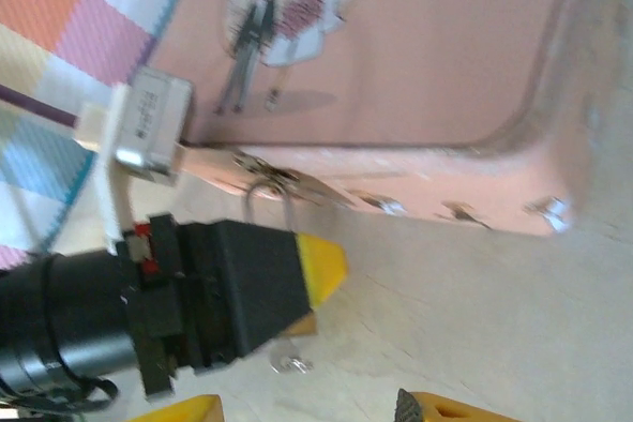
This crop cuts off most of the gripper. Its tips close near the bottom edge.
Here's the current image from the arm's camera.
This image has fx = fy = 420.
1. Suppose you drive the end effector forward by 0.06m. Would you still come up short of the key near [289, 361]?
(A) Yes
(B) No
A
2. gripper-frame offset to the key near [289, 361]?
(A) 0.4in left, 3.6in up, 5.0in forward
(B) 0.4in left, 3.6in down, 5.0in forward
B
